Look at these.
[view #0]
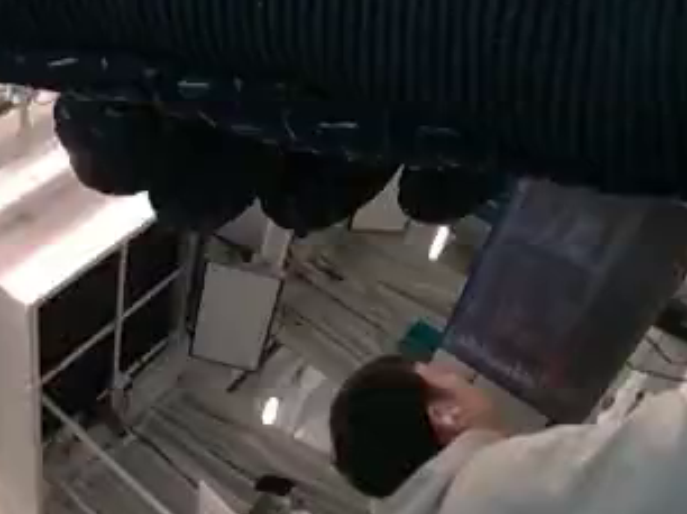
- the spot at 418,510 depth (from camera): 1085 mm
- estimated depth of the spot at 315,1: 67 mm
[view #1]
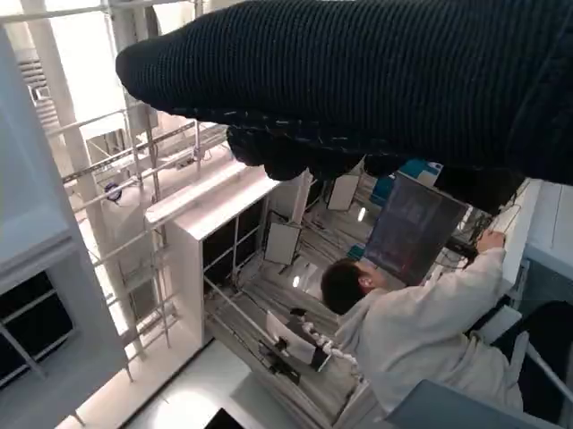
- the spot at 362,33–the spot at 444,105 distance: 18 mm
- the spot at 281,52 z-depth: 66 mm
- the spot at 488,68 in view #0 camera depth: 64 mm
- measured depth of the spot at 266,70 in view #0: 71 mm
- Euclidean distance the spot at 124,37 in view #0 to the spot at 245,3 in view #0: 12 mm
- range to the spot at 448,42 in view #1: 55 mm
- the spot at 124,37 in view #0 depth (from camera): 73 mm
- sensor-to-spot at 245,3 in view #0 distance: 68 mm
